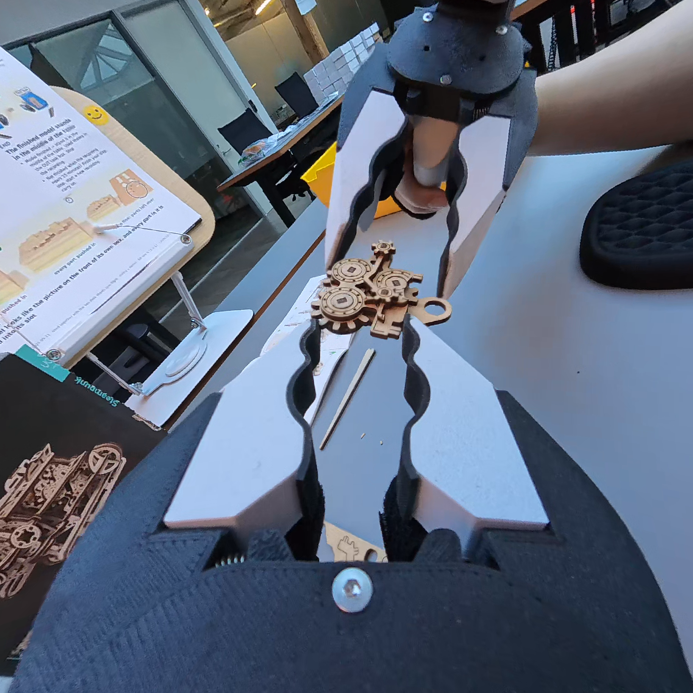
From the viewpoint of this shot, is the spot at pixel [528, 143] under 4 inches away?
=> no
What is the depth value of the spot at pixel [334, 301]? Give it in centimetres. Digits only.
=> 15
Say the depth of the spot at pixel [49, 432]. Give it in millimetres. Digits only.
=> 290
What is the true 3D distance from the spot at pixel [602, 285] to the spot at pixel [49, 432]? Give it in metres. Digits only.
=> 0.44
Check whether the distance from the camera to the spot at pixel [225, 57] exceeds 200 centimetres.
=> yes
